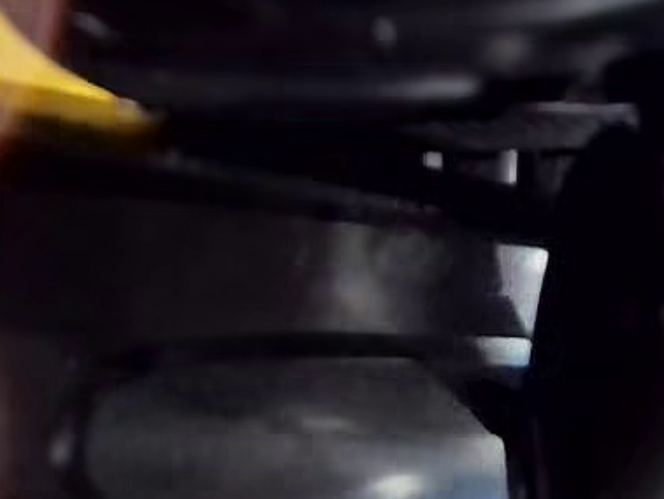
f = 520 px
depth to the point at (171, 338): 106mm
camera depth of the point at (368, 368): 106mm
Euclidean distance the point at (171, 338) to the point at (0, 160): 41mm
